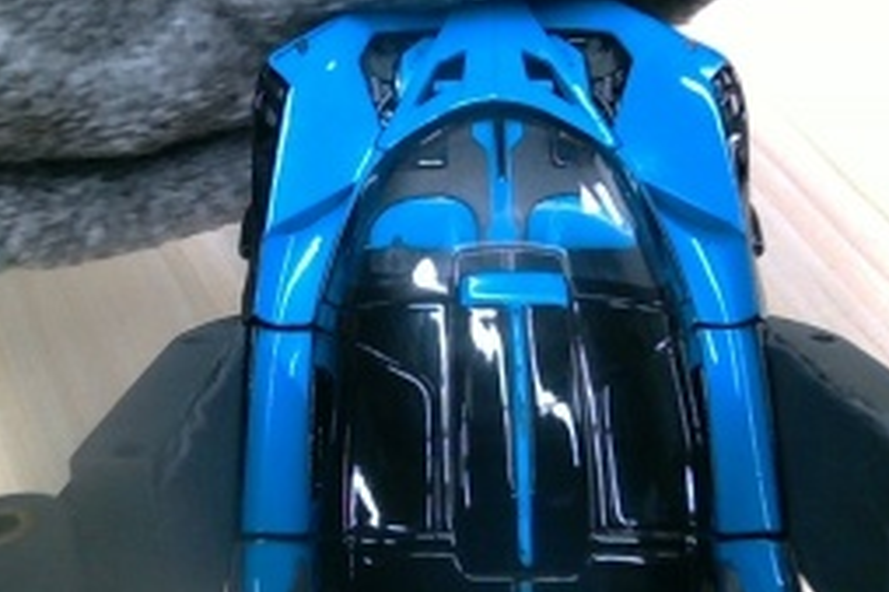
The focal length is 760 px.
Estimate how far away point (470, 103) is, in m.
0.089
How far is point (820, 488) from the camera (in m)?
0.075
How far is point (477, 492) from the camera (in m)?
0.079
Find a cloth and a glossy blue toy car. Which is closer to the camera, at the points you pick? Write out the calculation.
Cloth: pixel (36, 68), depth ≈ 11.1 cm
Glossy blue toy car: pixel (516, 576), depth ≈ 7.8 cm
Comparison: 7.8 < 11.1
Closer to the camera: glossy blue toy car
